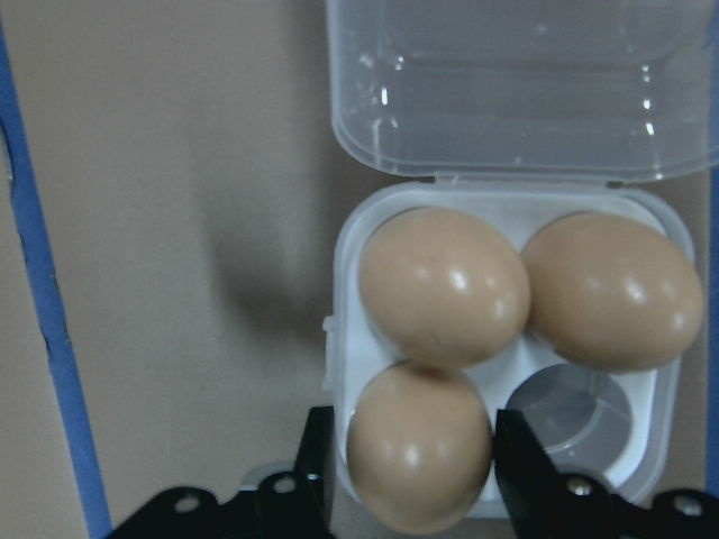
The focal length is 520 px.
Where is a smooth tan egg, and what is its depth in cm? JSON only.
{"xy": [418, 460], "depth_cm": 13.0}
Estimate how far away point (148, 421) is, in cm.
19.3
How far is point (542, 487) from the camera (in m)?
0.109
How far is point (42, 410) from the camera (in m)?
0.192
